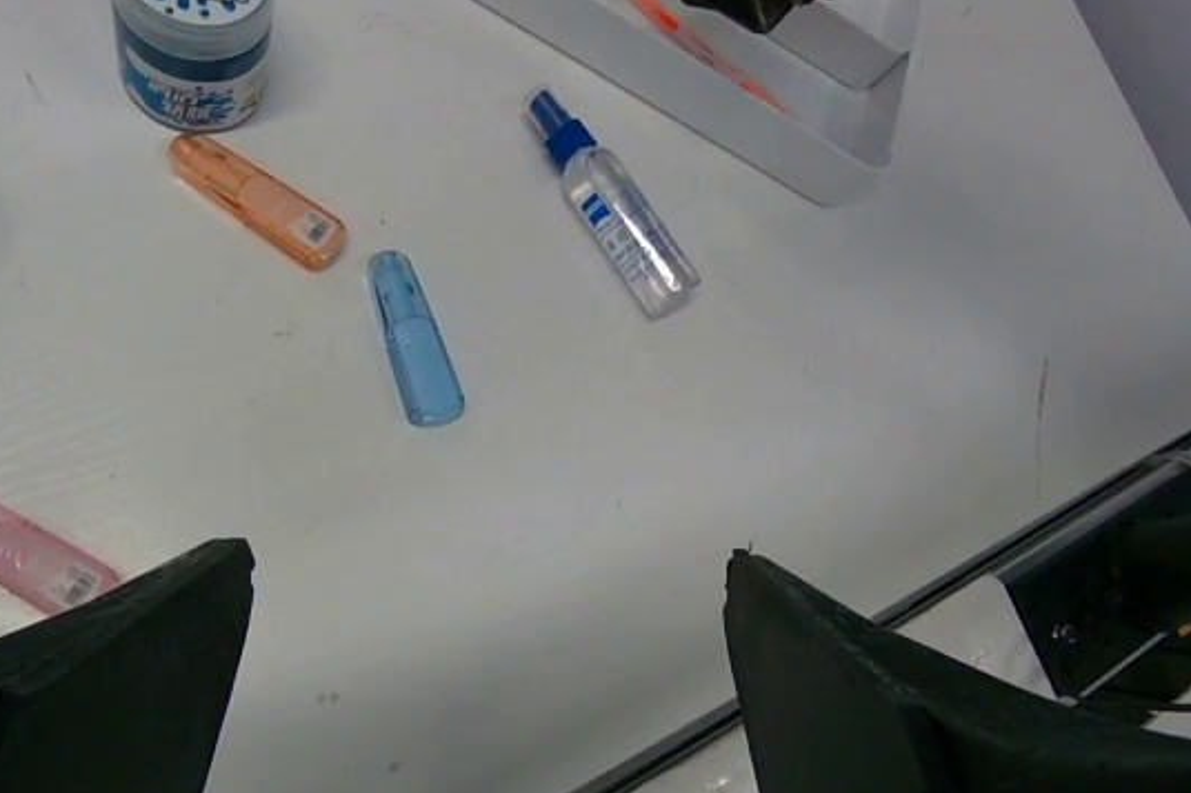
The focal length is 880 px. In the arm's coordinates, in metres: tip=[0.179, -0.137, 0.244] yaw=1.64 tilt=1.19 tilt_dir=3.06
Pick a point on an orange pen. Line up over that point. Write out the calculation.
Orange pen: pixel (307, 232)
Spot straight below the gripper: (306, 655)
Gap right in the image ≈ -0.015 m
Gap up in the image ≈ 0.185 m
Image right, in the arm's axes = (cos(yaw), sin(yaw)) = (cos(1.64), sin(1.64)) = (-0.069, 0.998)
Image up, in the arm's axes = (-sin(yaw), cos(yaw)) = (-0.998, -0.069)
Move = gap right * image right + gap up * image up = -0.015 * (-0.069, 0.998) + 0.185 * (-0.998, -0.069) = (-0.184, -0.028) m
Target = tip + move = (0.179, -0.137) + (-0.184, -0.028) = (-0.005, -0.165) m
Distance to move = sqrt((-0.184)^2 + (-0.028)^2) = 0.186 m
Lined up before the move (within 0.02 m)? 0.186 >= 0.02, so no
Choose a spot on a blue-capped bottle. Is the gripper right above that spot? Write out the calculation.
Blue-capped bottle: pixel (598, 187)
Spot straight below the gripper: (306, 655)
Gap right in the image ≈ 0.124 m
Gap up in the image ≈ 0.233 m
Image right, in the arm's axes = (cos(yaw), sin(yaw)) = (cos(1.64), sin(1.64)) = (-0.069, 0.998)
Image up, in the arm's axes = (-sin(yaw), cos(yaw)) = (-0.998, -0.069)
Move = gap right * image right + gap up * image up = 0.124 * (-0.069, 0.998) + 0.233 * (-0.998, -0.069) = (-0.241, 0.108) m
Target = tip + move = (0.179, -0.137) + (-0.241, 0.108) = (-0.062, -0.029) m
Distance to move = sqrt((-0.241)^2 + 0.108^2) = 0.264 m
Lined up (within 0.02 m)? 0.264 >= 0.02, so no
